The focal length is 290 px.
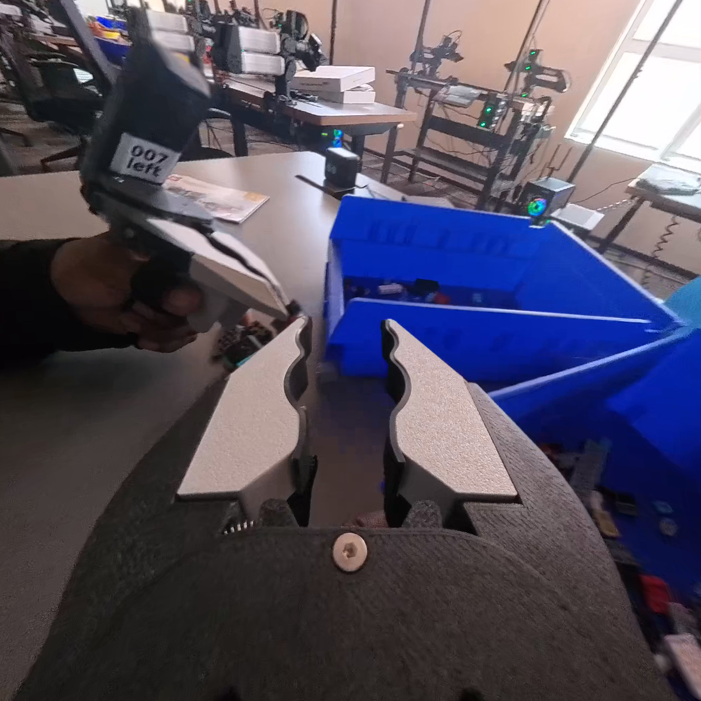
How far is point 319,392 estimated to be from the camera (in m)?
0.275

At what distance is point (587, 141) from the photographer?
2818 millimetres

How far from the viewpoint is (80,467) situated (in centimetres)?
20.5

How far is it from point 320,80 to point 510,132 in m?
1.681

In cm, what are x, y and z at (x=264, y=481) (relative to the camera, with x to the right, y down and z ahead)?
(-1.9, 2.9, 6.5)

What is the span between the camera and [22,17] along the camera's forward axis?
248.4 cm

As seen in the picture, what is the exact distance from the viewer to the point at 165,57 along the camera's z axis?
0.172 meters

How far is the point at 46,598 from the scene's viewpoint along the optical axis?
0.520 ft

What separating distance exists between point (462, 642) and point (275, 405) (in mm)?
63

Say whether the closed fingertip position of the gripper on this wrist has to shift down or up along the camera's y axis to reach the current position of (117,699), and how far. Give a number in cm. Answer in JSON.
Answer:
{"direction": "down", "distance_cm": 5.8}

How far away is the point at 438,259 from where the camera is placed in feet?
1.345

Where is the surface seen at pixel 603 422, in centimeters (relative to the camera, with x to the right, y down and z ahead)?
(25.2, 7.1, 29.3)

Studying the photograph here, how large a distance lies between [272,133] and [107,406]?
1589 mm

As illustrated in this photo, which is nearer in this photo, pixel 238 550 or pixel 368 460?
pixel 238 550

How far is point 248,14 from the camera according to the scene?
10.408 feet

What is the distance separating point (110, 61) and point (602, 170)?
4098 mm

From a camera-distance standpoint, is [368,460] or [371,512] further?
[368,460]

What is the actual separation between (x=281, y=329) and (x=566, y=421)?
0.256 metres

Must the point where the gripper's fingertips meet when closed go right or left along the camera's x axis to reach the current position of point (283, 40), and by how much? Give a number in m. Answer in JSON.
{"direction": "left", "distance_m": 0.252}

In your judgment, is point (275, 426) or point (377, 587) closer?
point (377, 587)

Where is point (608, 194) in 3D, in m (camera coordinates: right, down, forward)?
(2.484, -1.509, 2.836)

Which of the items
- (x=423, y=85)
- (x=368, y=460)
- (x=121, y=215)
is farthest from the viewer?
(x=423, y=85)

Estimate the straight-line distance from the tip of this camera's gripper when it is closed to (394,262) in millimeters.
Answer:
284

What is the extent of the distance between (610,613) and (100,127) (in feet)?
1.023

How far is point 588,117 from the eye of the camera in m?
2.766

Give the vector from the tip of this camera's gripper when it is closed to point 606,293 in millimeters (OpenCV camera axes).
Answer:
(267, -45, 152)

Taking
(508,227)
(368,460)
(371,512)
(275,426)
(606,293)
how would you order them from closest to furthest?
(275,426)
(371,512)
(368,460)
(606,293)
(508,227)
